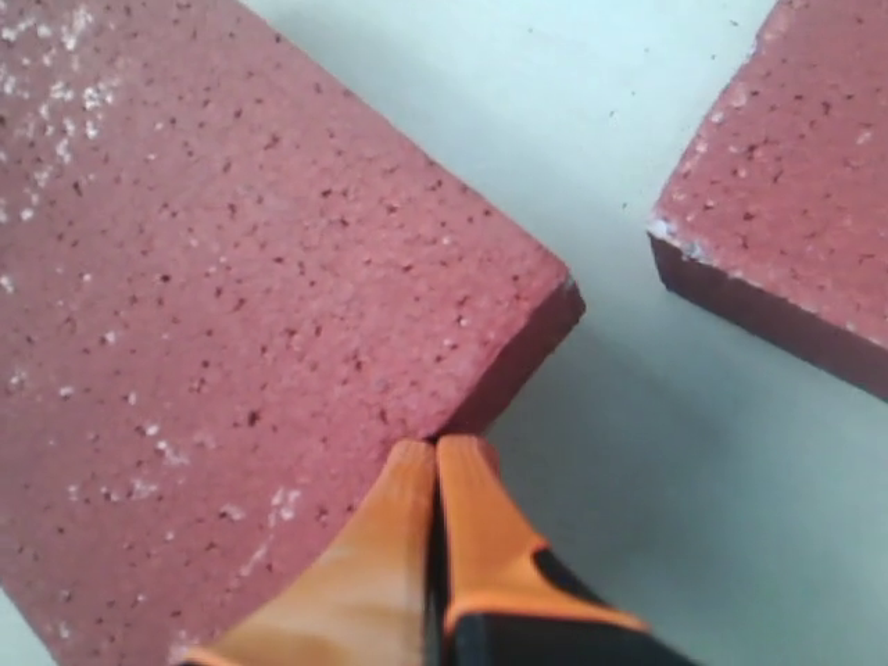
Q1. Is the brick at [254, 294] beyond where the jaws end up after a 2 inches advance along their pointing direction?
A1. no

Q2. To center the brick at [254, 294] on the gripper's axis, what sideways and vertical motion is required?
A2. It's 0.037 meters to the left and 0.026 meters up.

